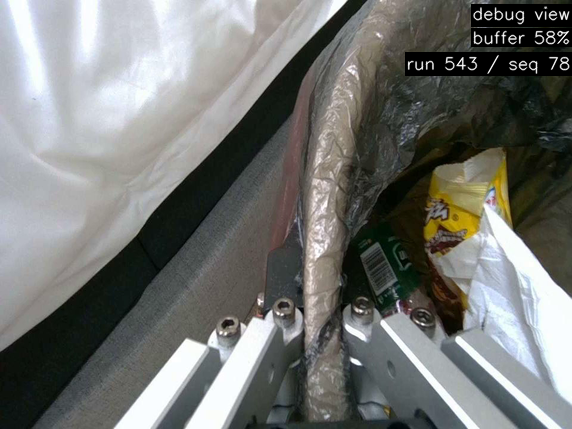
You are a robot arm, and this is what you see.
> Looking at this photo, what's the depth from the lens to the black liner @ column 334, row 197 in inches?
4.2in.
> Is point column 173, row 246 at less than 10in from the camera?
No.
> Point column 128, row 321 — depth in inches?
13.8in.
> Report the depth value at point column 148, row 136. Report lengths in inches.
9.6in.
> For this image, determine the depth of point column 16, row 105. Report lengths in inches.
6.5in.
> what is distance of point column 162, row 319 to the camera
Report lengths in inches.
14.6in.
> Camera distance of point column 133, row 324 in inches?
13.9in.
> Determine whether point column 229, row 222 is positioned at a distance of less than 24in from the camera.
Yes.
